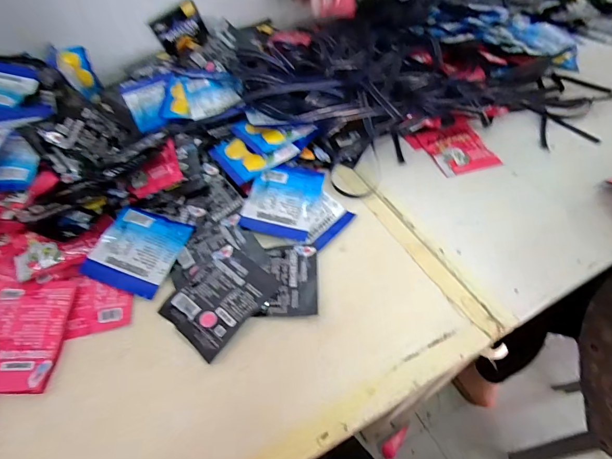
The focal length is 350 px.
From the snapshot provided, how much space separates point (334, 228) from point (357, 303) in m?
0.105

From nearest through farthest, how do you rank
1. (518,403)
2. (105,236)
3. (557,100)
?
1. (105,236)
2. (557,100)
3. (518,403)

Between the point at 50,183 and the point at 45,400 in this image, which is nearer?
the point at 45,400

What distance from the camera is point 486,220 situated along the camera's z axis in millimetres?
451

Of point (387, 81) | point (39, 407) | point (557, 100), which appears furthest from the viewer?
point (557, 100)

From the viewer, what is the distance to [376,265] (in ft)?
1.335

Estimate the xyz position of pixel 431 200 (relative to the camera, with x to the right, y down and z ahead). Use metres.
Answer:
(0.165, -0.039, 0.471)

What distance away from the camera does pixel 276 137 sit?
1.588 ft

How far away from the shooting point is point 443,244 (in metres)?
0.427

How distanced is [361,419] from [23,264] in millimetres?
388

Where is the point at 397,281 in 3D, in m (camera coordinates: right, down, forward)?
(0.101, 0.057, 0.396)

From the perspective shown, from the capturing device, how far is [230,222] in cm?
44.4

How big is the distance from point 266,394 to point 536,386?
101.6 centimetres

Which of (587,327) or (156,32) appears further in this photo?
(156,32)

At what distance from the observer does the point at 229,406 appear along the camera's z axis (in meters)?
0.328

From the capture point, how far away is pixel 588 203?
457mm

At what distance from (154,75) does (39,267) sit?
0.370 meters

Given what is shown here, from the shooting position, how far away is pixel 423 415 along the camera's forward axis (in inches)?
37.91

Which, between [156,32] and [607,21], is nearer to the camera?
[156,32]

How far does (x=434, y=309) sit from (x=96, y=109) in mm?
524

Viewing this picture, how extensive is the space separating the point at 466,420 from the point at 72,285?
99.7cm

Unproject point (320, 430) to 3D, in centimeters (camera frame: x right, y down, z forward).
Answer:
(1.2, 17.3, 31.0)

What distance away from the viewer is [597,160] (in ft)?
1.669
